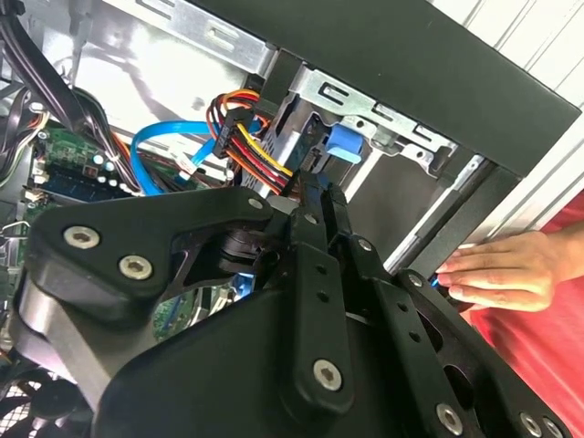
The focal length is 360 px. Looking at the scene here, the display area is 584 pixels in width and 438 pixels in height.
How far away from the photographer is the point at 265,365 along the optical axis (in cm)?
6.7

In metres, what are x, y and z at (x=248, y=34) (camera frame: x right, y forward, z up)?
(-0.014, 0.124, 0.063)

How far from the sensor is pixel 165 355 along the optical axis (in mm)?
60

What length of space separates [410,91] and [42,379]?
1.323 feet

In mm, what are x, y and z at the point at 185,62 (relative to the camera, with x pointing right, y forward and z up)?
(-82, 284, 122)

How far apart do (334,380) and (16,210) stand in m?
0.36

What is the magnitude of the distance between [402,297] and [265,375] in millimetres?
47

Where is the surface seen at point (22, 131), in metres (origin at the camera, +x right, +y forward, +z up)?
(-0.204, 0.272, 0.065)

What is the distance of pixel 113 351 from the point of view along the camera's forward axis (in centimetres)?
6.5

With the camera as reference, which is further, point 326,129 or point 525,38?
point 525,38

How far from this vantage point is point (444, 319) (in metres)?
0.10

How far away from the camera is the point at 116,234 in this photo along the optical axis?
75mm

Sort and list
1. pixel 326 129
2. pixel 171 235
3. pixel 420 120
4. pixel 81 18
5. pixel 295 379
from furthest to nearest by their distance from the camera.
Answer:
1. pixel 81 18
2. pixel 326 129
3. pixel 420 120
4. pixel 171 235
5. pixel 295 379

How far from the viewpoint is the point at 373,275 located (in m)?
0.11

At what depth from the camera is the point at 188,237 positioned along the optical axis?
88 mm

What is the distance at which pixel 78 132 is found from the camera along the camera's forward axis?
0.707 ft

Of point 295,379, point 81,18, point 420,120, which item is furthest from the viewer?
point 81,18

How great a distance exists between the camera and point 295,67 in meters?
0.13

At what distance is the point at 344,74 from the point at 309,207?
0.170ft

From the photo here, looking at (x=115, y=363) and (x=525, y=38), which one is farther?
(x=525, y=38)

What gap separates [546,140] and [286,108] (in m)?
0.13

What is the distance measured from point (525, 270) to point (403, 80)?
0.35 meters

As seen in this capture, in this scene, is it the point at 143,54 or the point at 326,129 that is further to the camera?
the point at 143,54
